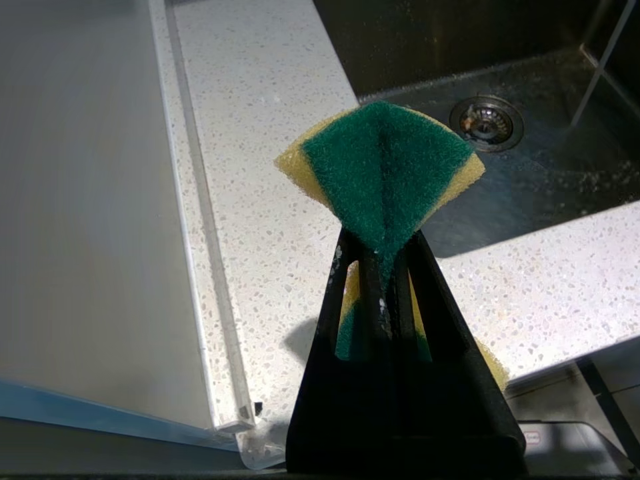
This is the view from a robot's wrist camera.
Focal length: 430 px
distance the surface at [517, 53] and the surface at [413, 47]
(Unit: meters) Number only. 0.201
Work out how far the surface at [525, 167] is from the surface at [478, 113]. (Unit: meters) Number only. 0.123
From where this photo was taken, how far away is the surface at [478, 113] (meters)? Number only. 0.697
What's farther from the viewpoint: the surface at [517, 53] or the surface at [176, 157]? surface at [517, 53]
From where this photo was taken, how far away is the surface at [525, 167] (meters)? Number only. 0.644
